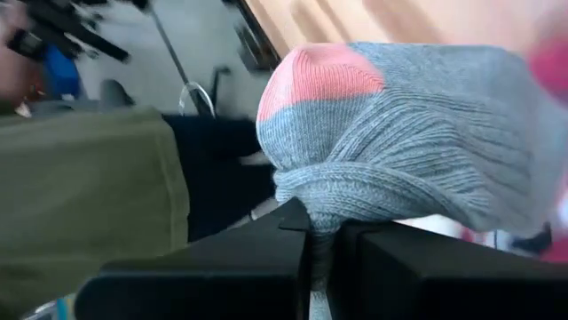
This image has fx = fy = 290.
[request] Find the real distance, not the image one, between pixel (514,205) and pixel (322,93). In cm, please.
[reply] As the crow flies, pixel (514,205) to pixel (322,93) is 8.0 centimetres.
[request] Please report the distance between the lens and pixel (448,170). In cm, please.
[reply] Pixel (448,170) has a depth from the camera of 8.4 centimetres.
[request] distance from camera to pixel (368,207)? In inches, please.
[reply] The distance from the camera to pixel (368,207) is 3.0 inches.
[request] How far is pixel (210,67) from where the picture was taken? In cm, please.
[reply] Pixel (210,67) lies at roughly 206.6 centimetres from the camera.
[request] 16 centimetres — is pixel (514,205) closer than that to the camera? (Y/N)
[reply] Y
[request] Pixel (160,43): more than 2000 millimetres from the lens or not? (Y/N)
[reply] Y
